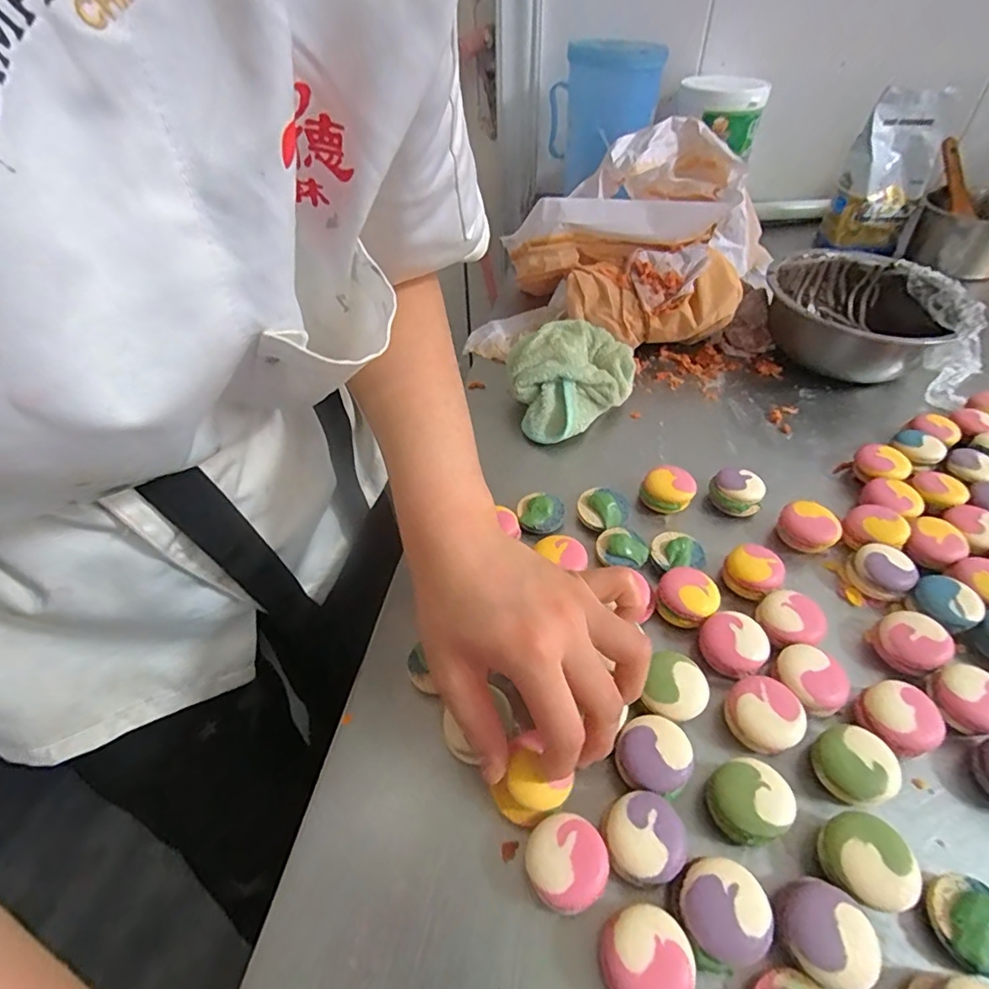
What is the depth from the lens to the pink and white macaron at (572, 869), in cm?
25.5
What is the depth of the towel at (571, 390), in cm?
49.3
